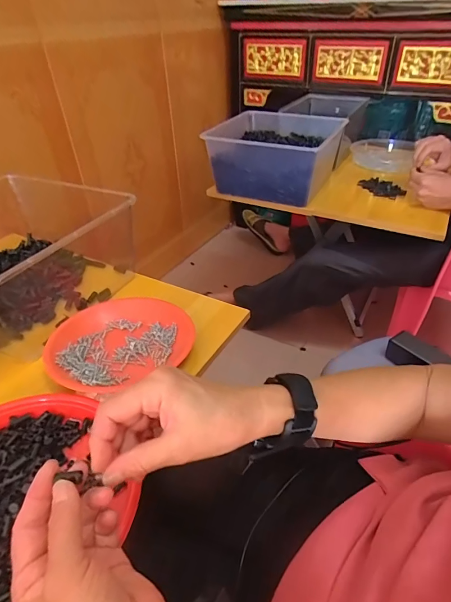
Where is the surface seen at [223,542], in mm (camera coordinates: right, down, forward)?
(-2, 280, 406)

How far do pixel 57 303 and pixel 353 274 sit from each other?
2.294 ft

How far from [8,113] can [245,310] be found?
78.1 cm

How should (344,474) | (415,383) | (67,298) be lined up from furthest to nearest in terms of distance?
(67,298) > (344,474) > (415,383)

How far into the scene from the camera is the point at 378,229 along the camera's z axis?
2.788ft

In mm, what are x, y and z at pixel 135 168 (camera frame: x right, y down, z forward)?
(-328, -483, 1399)

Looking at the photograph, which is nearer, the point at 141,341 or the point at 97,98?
the point at 141,341

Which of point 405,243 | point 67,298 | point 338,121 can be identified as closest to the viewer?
point 67,298

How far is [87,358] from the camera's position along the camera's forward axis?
0.507m

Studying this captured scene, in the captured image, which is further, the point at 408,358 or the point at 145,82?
the point at 145,82

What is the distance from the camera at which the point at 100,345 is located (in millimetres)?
530

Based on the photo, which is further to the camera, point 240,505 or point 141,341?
point 141,341

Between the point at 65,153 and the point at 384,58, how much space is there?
3.827ft

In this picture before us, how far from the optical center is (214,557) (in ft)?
1.300

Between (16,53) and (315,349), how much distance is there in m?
1.106

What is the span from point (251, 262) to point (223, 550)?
1.456 m

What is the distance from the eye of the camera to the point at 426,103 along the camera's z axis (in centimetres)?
148.4

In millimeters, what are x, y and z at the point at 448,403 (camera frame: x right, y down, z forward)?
(204, 94, 320)

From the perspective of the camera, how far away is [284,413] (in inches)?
11.33

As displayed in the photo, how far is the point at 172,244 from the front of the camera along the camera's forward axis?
1.904 meters

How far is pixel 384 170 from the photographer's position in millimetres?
1130

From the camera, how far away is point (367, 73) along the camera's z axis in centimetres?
142.3

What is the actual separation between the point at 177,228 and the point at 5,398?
1.457 meters
